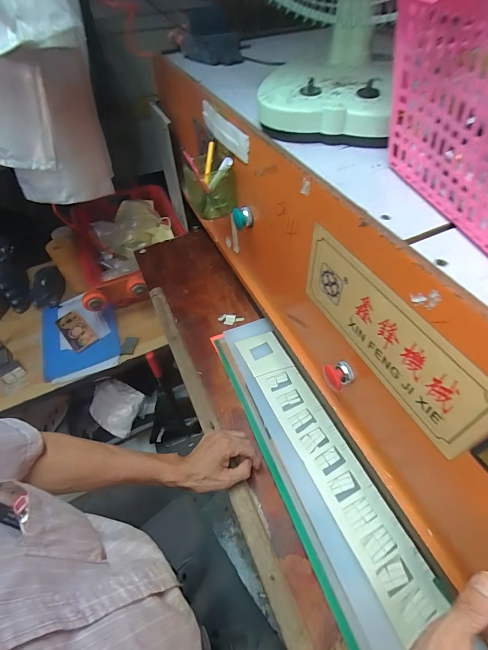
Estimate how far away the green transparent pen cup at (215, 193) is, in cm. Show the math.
Edge pixels: (204, 155), (204, 219)
Physical size ≈ 12.2 cm
Apparent size = 219 − 155 = 64 px
Focal length ≈ 330 px
Depth = focal length × physical size / apparent size = 330 × 12.2 / 64 = 62.9 cm
